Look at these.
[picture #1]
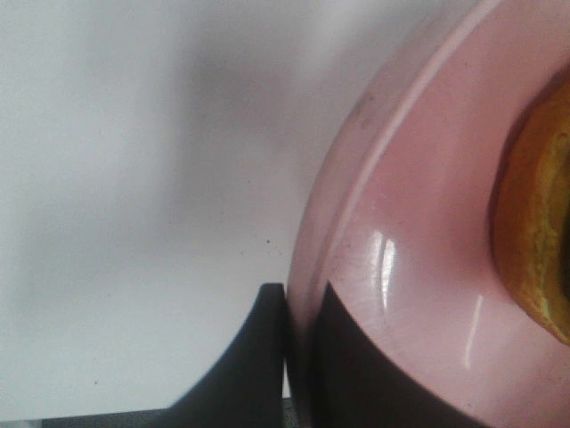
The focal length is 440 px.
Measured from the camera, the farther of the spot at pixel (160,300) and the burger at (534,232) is the spot at pixel (160,300).
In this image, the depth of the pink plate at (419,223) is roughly 13.2 centimetres.
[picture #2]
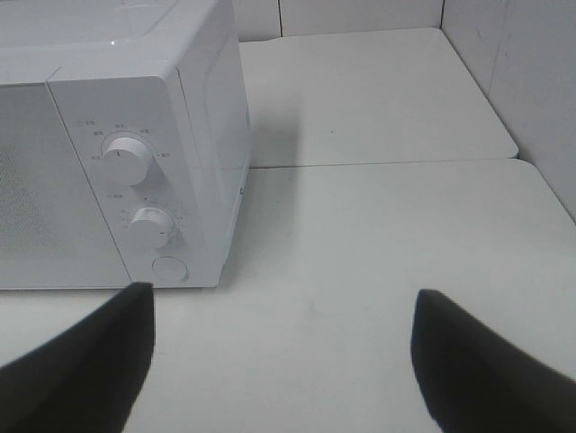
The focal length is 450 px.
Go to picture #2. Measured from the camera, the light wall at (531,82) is 63.3 centimetres away.
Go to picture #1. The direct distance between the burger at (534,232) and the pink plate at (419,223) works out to 3.3 centimetres.
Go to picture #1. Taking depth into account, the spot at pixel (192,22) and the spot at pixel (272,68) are 3.4 centimetres apart.
